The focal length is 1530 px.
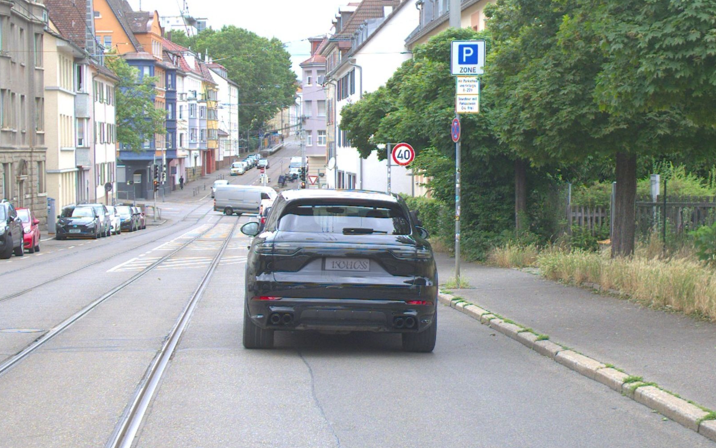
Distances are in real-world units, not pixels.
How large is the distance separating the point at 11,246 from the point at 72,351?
27615 millimetres

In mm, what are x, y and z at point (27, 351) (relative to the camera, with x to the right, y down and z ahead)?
(-3452, 1318, 16008)

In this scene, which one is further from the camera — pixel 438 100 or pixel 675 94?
pixel 438 100

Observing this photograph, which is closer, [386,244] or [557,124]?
[386,244]

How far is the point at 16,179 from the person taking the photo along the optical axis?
67.3 m

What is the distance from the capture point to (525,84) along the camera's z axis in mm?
23505

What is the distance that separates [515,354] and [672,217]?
1249 cm

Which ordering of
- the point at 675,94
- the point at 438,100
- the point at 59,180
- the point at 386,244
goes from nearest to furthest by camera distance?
the point at 386,244, the point at 675,94, the point at 438,100, the point at 59,180

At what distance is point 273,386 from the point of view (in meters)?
12.9

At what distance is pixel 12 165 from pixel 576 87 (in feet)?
158

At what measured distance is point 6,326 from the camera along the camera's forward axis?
18918 millimetres

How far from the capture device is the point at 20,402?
1174 cm

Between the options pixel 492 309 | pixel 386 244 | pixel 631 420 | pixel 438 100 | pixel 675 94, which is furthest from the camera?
pixel 438 100

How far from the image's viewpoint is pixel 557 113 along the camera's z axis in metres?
22.1

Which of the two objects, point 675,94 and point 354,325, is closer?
point 354,325

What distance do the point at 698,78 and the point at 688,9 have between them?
0.69 m

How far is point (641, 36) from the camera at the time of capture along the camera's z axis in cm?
1569

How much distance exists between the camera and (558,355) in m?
16.1

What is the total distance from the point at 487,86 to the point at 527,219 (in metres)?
8.65

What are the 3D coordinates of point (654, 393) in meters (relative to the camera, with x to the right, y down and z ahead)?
(2.36, 1.34, 12.21)

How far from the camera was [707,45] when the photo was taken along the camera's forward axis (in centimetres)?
1523

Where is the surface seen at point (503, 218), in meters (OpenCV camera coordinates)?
(3.29, -0.12, 34.65)

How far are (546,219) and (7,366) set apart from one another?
22.7 meters
